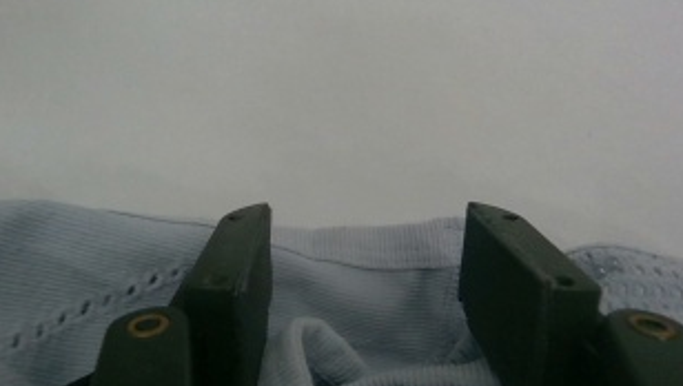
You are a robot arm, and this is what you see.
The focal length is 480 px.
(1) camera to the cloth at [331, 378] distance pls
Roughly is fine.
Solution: 10 cm.
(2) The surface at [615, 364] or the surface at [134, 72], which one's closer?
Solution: The surface at [615, 364].
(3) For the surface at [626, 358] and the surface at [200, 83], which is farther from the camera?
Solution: The surface at [200, 83].
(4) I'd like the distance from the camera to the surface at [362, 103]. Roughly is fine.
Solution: 16 cm.
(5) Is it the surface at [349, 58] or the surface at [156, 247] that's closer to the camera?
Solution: The surface at [156, 247].
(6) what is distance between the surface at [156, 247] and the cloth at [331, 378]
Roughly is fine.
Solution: 5 cm.
